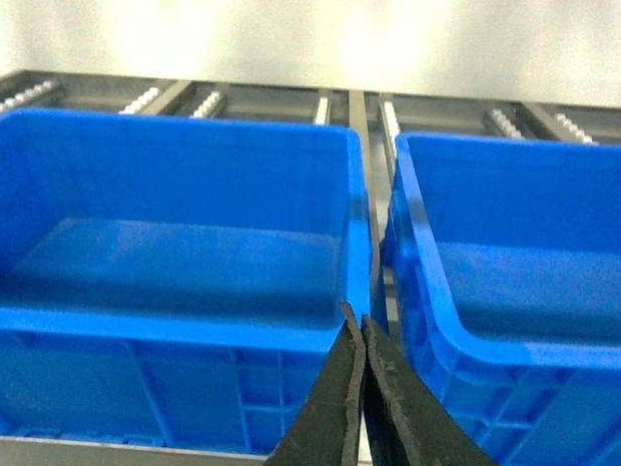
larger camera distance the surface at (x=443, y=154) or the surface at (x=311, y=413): surface at (x=443, y=154)
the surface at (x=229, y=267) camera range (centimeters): 51.4
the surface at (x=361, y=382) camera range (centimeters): 7.8
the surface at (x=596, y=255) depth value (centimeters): 54.6
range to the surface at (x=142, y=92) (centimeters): 109.7
